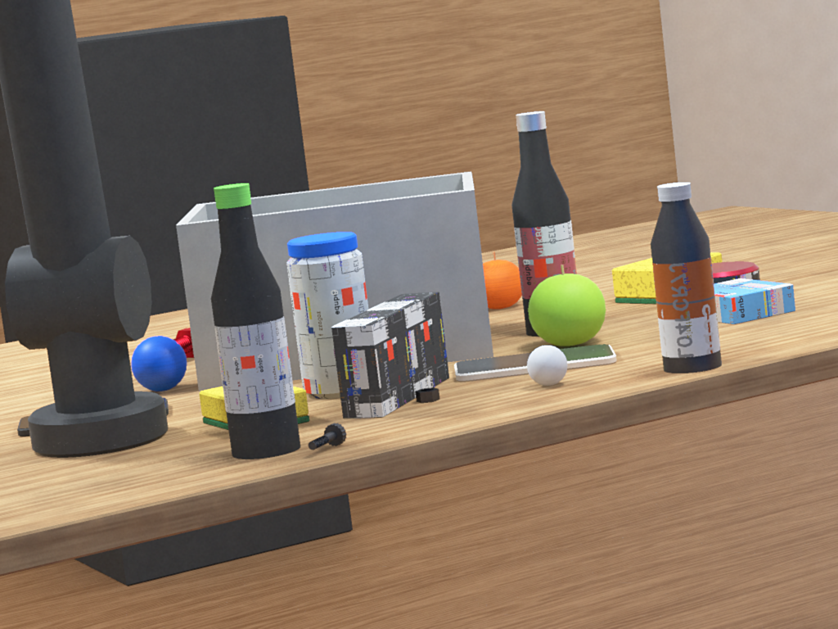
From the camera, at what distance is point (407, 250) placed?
228.0 cm

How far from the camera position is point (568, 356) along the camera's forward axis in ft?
7.218

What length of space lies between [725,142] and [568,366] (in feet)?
16.002

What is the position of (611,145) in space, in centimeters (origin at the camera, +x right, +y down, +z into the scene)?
(59.0, -51.7, 697.6)

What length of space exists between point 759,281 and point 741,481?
2131 millimetres

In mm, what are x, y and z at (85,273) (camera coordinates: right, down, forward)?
(-297, -36, 2028)

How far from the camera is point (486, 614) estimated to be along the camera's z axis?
3773mm

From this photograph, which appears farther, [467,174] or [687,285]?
[467,174]

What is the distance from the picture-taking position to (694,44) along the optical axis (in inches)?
274.85

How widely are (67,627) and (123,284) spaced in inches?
81.55

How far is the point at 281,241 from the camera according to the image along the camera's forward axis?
228.0 cm

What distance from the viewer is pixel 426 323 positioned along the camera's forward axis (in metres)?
2.160

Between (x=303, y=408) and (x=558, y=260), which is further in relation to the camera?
(x=558, y=260)

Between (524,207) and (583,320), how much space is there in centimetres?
15.8

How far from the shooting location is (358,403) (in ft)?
6.759

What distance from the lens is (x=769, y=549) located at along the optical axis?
3.955 meters
